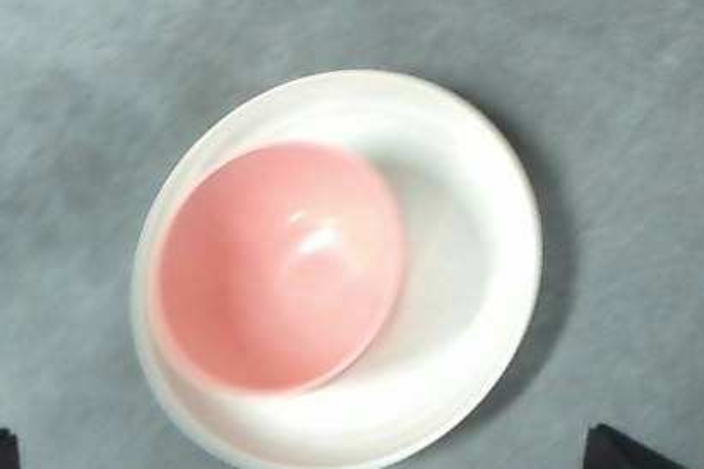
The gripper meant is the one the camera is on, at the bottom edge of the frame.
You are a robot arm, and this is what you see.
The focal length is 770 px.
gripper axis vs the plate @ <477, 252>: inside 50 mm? no
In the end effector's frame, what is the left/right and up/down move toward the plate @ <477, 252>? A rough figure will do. right by 80 mm, then down by 49 mm
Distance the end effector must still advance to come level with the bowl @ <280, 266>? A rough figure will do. approx. 256 mm
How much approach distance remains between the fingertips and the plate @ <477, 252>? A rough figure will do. approx. 226 mm
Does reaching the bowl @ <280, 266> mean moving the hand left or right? left
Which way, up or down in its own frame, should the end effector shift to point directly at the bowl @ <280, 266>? down
